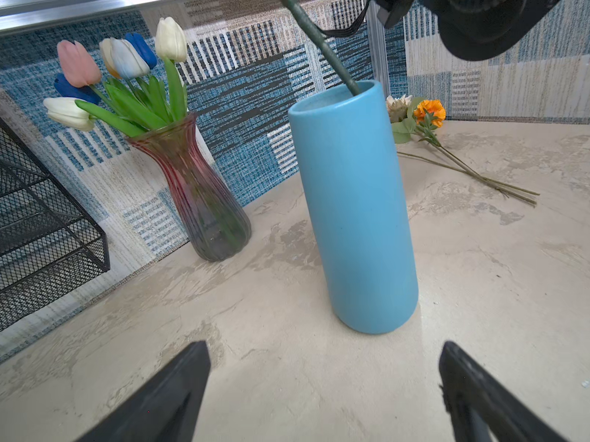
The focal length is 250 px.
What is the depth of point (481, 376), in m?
0.07
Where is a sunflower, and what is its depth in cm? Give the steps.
Position in the image: (432, 106)
Endpoints: (417, 107), (445, 115)
Size in pixels = √((445 − 417)² + (115 − 107)²) = 29 px
Physical size ≈ 7.4 cm
Depth = focal length × physical size ÷ size in pixels = 250 × 7.4 ÷ 29 = 63.8 cm
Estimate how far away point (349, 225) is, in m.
0.19
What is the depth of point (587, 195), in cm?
32.9
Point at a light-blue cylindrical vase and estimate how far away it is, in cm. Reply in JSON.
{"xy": [341, 127], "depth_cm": 15.9}
